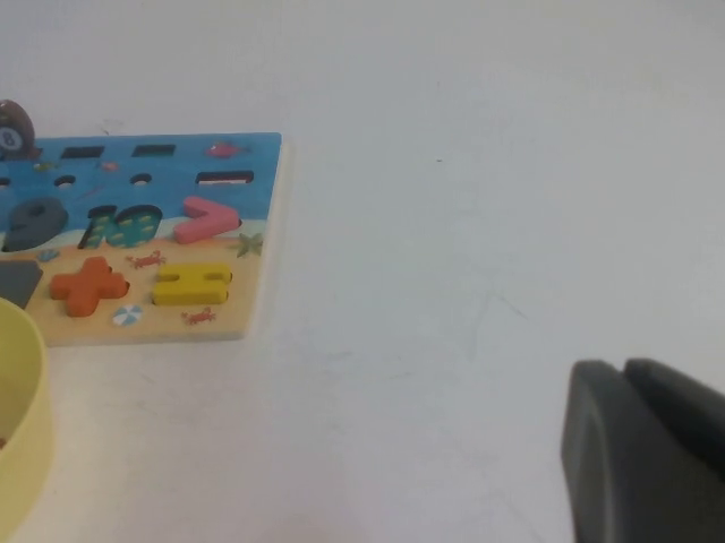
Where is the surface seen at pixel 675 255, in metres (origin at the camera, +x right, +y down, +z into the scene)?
(0.145, -0.011, 0.311)

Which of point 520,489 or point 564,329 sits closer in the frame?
point 520,489

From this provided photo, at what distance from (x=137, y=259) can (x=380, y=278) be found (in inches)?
4.77

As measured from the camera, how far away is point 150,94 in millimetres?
470

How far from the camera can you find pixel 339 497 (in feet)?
0.760

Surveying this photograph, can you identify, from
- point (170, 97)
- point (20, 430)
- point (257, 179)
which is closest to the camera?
point (20, 430)

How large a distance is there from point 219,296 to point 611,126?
0.249 meters

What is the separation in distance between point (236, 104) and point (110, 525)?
29.7cm

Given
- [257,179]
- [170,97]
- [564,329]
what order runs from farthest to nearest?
1. [170,97]
2. [257,179]
3. [564,329]

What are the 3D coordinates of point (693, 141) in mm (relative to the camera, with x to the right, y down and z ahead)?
(187, -76, 380)

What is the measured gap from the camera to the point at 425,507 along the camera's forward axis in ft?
0.744

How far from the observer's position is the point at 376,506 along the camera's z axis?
0.228 m

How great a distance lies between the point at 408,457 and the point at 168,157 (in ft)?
0.797

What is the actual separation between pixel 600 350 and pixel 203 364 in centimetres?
16.0

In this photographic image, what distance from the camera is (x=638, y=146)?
1.249 ft

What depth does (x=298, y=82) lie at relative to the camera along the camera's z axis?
47.0 centimetres

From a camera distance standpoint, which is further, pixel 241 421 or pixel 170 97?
pixel 170 97

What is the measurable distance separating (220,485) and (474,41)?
384 millimetres

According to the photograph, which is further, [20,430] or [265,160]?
[265,160]

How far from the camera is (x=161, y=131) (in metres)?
0.431

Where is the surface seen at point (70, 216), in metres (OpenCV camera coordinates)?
(-0.148, -0.033, 0.362)

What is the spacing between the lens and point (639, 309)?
0.941 ft

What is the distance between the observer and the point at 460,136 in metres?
0.403
